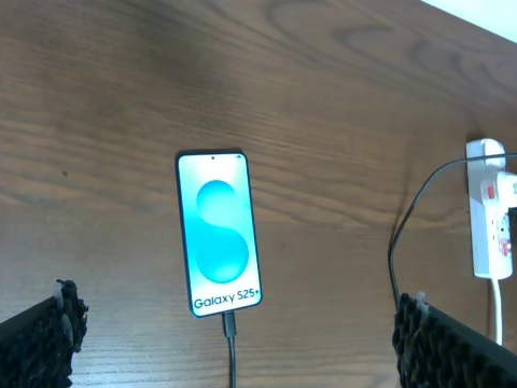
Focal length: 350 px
lateral gap to the phone at (213,186): 1.1 inches to the left
axial distance tip to the phone at (213,186): 9.6 inches
